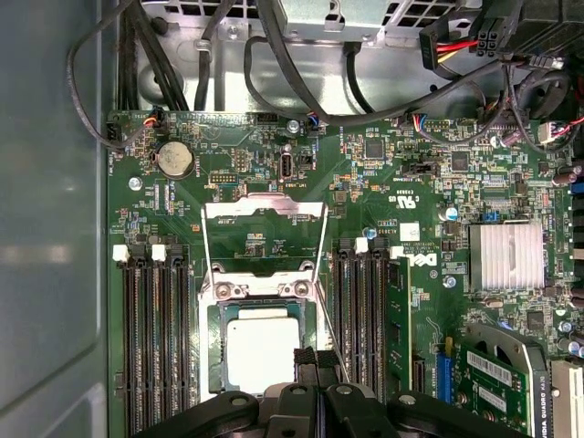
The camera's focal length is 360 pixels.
Would you be wrong to say the finned heatsink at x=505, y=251 is in neither the centre nor the left of the picture?
Answer:
no
Turned upside down by a half turn, would the image show the finned heatsink in its right half?
Answer:
no
